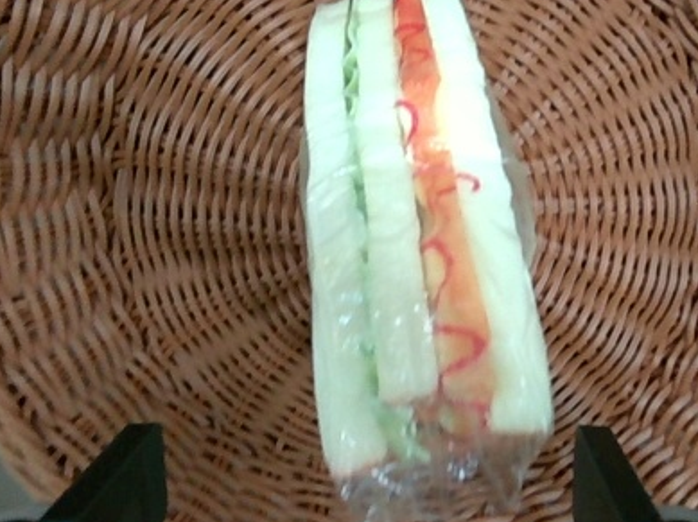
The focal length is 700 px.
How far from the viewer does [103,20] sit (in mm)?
230

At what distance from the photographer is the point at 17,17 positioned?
20.9 cm

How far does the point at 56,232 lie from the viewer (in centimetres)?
24.5

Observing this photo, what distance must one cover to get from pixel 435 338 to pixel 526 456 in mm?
33

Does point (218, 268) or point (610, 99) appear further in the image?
point (218, 268)

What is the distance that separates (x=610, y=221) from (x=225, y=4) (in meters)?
0.154

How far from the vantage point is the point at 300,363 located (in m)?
0.261

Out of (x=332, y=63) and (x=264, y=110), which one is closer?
(x=332, y=63)

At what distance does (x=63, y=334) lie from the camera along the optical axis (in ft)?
0.804

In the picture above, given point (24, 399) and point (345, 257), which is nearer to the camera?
point (345, 257)

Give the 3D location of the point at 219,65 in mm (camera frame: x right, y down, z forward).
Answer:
(-44, -68, 244)

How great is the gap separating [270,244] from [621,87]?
5.34 inches

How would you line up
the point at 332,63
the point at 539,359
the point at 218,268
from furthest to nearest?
the point at 218,268, the point at 332,63, the point at 539,359

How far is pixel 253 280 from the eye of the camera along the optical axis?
256 mm

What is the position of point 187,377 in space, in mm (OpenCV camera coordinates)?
(-58, 42, 266)

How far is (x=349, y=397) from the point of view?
0.490ft

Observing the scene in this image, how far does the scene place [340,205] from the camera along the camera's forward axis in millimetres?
168

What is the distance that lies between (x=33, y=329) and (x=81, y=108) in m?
0.074

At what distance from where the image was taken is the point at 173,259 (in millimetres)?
257

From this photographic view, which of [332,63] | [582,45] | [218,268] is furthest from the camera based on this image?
[218,268]

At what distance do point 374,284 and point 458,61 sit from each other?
68 mm

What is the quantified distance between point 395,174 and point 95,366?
14.2 cm

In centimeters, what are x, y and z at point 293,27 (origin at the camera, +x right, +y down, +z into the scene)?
(-1.9, -8.0, 23.8)
